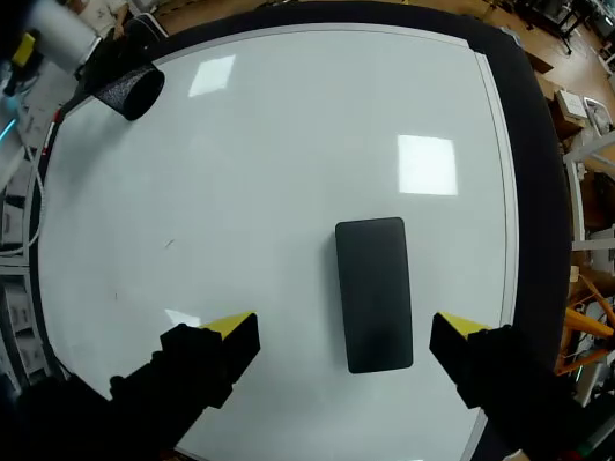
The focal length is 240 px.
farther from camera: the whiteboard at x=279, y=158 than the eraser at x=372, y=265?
yes
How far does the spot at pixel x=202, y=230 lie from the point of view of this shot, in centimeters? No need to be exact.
22 cm
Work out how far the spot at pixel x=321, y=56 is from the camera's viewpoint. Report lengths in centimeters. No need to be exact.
21 cm
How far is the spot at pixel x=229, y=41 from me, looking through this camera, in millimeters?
237 mm
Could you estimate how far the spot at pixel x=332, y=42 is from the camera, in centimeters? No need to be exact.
21 cm
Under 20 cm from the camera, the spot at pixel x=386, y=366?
yes
